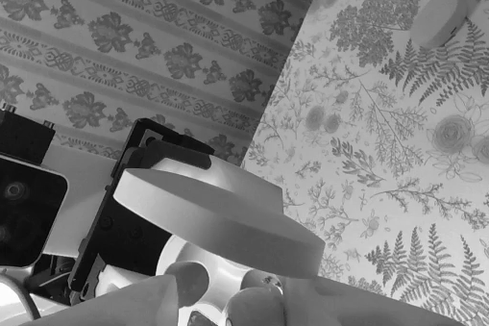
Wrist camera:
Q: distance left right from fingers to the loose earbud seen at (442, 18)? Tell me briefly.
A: Roughly 0.227 metres right for the loose earbud seen at (442, 18).
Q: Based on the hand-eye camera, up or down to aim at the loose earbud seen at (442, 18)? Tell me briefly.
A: The answer is up.
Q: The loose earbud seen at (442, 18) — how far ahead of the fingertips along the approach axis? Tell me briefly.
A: The loose earbud seen at (442, 18): 0.342 metres.
